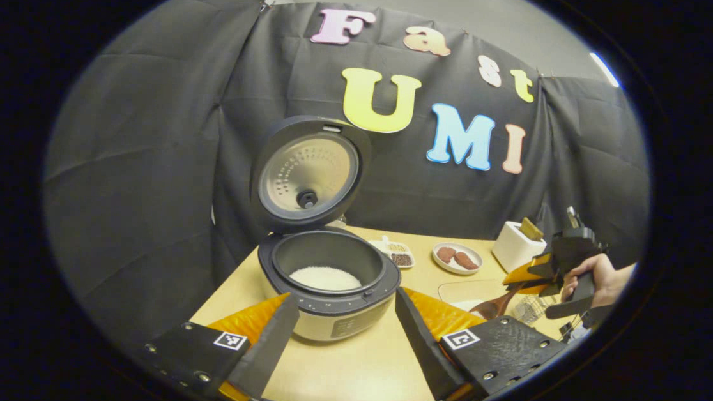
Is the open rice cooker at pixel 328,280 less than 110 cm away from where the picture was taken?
Yes.
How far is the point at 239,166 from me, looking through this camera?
78.5 cm.
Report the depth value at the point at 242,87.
67.7 cm.
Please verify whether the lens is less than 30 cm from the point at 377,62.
No.
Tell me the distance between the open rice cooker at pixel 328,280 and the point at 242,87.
93.2 cm.
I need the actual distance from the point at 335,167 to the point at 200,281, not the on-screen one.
84.9 cm.
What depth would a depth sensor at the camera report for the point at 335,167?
42.6 cm.
